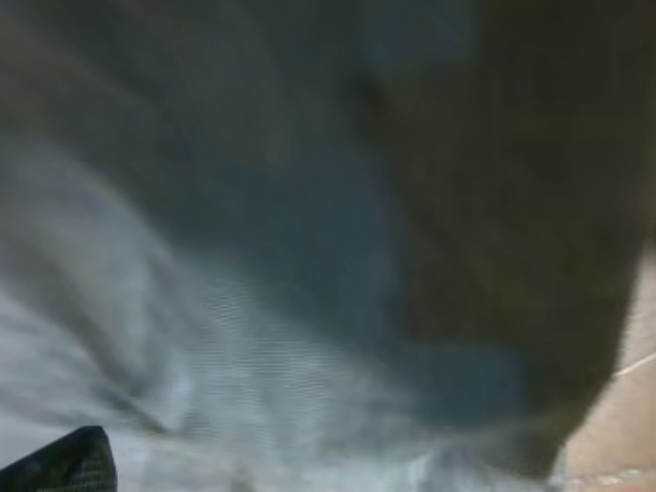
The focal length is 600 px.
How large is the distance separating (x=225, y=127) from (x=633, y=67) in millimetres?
50

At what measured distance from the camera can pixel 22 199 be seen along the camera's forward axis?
9.6 cm

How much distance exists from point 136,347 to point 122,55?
52mm

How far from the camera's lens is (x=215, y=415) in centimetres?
11.4

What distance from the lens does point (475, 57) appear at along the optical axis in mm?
66

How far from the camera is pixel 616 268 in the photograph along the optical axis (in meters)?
0.076

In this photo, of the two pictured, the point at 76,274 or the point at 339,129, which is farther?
the point at 76,274

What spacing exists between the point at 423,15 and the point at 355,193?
2.5cm

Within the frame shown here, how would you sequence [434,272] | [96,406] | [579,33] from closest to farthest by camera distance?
[579,33]
[434,272]
[96,406]

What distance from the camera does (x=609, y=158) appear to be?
6.8cm

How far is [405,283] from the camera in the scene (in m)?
0.086

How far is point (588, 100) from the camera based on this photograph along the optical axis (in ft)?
0.213

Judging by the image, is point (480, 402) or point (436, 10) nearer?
point (436, 10)

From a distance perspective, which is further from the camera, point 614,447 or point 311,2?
point 614,447

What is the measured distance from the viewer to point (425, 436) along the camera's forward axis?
10.4 centimetres

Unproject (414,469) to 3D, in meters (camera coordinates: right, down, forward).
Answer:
(0.016, 0.042, 0.110)

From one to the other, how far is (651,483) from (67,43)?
11.3cm

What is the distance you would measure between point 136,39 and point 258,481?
0.290 ft

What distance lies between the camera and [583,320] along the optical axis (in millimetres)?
82

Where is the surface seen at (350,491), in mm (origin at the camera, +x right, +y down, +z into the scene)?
(5, 49, 119)

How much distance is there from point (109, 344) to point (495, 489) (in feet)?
0.246

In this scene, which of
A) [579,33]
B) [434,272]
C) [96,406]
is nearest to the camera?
[579,33]

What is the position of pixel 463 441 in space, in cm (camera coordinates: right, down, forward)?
(2.4, 3.5, 10.2)
